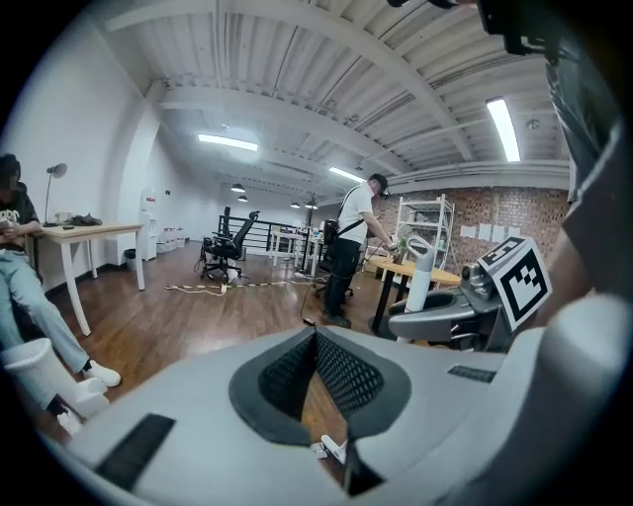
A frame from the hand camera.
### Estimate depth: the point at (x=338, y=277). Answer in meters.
around 2.21 m

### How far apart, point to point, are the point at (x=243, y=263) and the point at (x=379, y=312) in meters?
around 4.37 m

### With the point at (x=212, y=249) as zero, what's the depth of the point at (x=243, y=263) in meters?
around 1.87 m

